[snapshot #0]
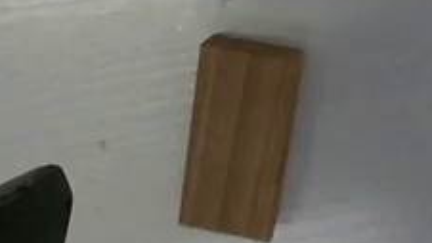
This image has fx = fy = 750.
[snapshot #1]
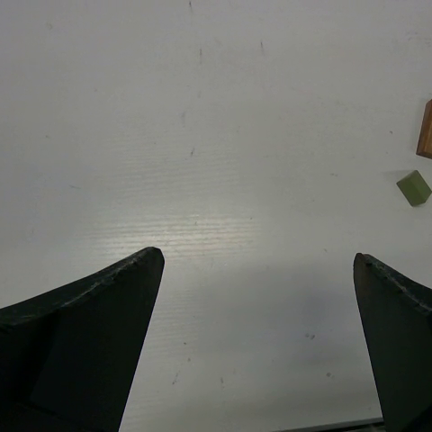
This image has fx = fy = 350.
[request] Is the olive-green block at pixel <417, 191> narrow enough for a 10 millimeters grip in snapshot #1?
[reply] no
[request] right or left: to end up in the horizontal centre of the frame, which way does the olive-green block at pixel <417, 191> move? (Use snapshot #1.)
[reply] left
